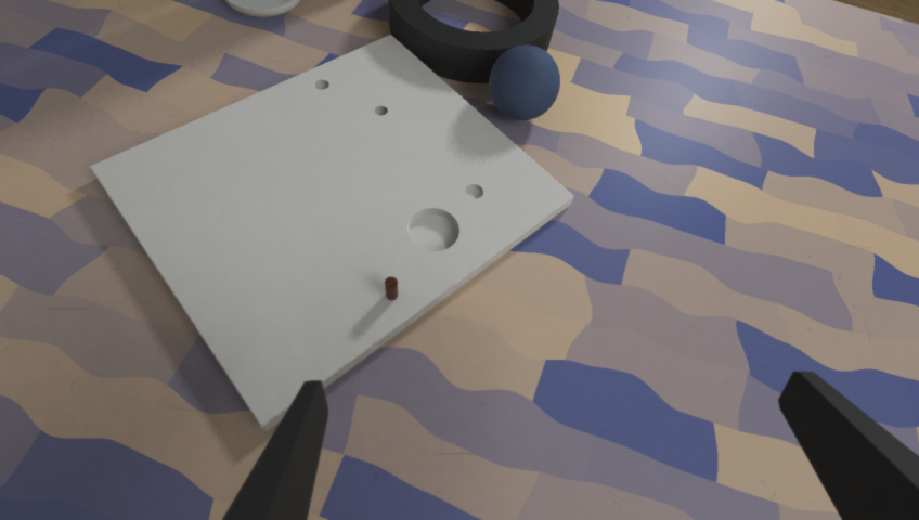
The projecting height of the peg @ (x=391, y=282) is 13 millimeters.
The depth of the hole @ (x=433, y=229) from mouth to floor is 6 millimeters.
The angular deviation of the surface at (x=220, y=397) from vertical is 90°.
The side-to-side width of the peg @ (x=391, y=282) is 5 millimeters.
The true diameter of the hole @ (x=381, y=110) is 7 millimeters.
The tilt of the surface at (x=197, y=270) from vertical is 90°.
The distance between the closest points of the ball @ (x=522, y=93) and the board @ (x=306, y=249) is 9 millimeters.
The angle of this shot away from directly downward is 30°.
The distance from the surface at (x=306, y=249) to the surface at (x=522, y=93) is 138 millimeters.
